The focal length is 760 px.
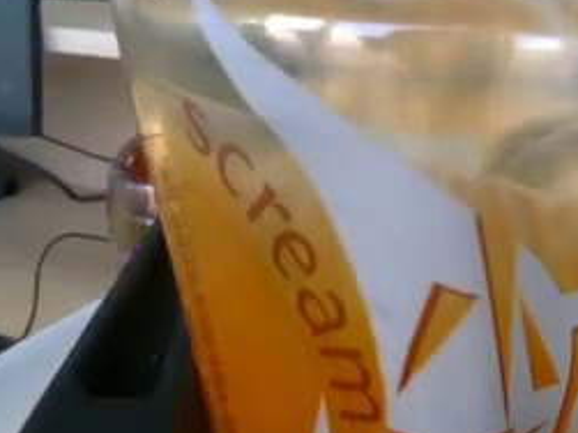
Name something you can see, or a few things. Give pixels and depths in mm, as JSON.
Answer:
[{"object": "orange bottle", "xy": [452, 130], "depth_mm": 60}]

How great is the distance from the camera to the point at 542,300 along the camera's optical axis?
6.6 centimetres

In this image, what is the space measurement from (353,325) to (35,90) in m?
0.527

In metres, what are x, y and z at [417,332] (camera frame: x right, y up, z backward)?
(0.012, -0.010, -0.067)

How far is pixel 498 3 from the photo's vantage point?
5.9 centimetres

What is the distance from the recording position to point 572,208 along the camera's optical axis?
0.063 m

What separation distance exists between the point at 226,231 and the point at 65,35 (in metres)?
0.527

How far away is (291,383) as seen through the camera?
75 millimetres

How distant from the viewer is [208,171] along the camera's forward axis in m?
0.068

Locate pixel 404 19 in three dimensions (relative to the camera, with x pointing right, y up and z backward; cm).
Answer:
(0.9, 1.6, -5.9)

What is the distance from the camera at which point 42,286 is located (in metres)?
0.577

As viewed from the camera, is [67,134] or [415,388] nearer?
[415,388]

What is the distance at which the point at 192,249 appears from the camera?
0.247ft

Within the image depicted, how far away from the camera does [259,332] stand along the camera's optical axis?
74mm

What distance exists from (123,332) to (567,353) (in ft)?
0.164

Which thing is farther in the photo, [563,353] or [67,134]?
[67,134]
